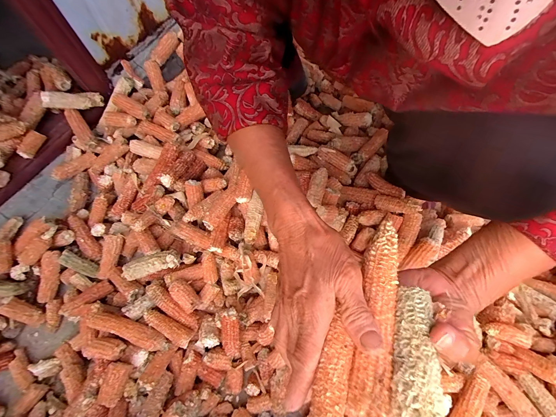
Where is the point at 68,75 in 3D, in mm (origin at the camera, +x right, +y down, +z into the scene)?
(-459, -291, 580)

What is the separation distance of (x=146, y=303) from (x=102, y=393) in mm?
133

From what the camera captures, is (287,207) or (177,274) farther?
(177,274)

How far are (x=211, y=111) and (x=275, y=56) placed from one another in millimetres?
96

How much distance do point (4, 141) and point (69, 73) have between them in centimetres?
19.3

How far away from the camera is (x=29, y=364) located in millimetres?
479

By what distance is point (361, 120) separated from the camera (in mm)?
605

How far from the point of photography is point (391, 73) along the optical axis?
21.5cm

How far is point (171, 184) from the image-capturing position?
0.50 meters

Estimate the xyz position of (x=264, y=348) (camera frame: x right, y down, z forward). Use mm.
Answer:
(-24, 245, 462)

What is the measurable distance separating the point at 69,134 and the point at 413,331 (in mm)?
724

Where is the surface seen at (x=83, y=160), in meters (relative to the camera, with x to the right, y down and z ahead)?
(-0.428, -0.105, 0.585)

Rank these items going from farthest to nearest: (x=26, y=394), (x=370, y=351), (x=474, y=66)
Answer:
(x=26, y=394), (x=370, y=351), (x=474, y=66)

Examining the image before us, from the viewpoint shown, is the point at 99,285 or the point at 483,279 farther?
the point at 99,285

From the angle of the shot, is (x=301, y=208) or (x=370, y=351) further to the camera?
(x=301, y=208)

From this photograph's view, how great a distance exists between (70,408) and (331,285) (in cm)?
47.5

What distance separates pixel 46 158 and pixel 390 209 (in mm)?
705

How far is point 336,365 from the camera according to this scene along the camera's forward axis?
21.0cm

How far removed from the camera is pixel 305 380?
21.5 cm

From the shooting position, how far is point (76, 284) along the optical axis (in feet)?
1.70

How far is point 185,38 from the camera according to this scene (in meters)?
0.27

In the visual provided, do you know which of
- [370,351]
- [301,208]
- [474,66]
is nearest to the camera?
[474,66]

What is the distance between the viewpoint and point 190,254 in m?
0.52
